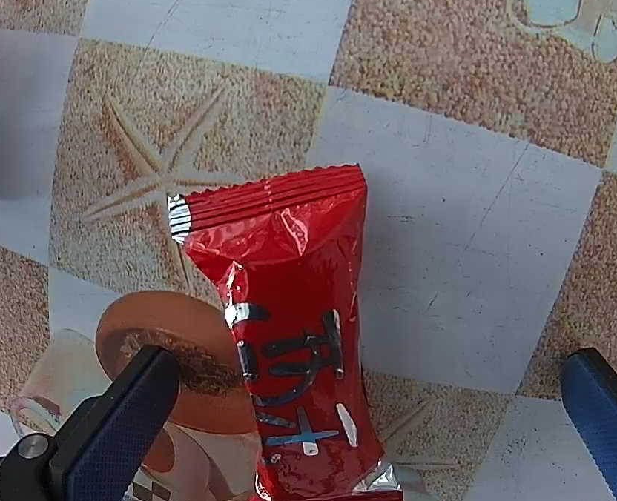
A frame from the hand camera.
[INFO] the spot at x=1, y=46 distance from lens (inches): 4.3
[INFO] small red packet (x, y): x=301, y=347
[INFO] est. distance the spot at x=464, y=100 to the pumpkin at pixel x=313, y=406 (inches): Not in the image.
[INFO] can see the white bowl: False.
